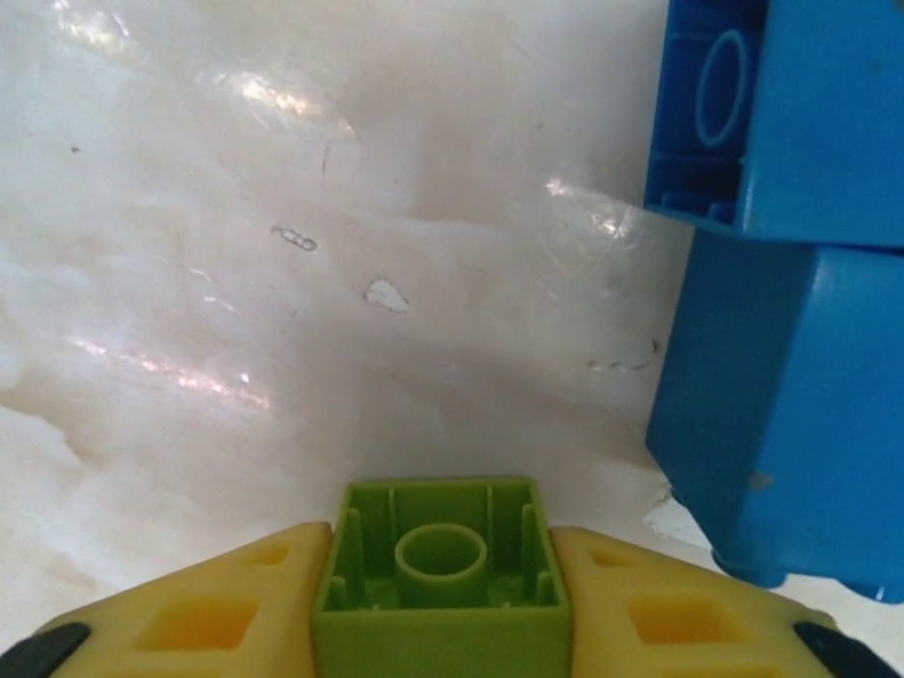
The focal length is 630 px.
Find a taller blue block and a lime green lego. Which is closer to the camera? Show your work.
Taller blue block: at (799, 132), depth ≈ 5.9 cm
Lime green lego: at (442, 597), depth ≈ 8.4 cm
Compare the depths: 5.9 < 8.4
Closer: taller blue block
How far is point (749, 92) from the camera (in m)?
0.063
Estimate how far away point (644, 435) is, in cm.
10.2
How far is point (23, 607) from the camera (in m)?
0.113
